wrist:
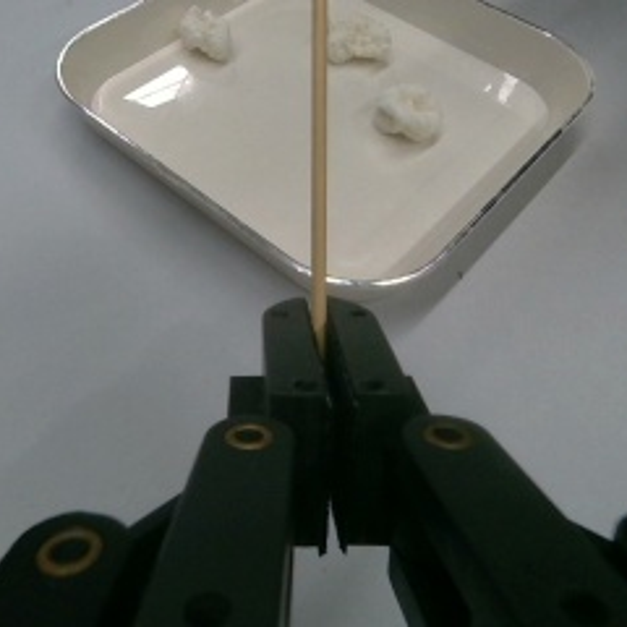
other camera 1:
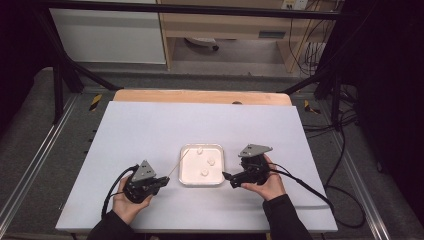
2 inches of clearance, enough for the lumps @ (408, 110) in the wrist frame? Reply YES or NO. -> YES
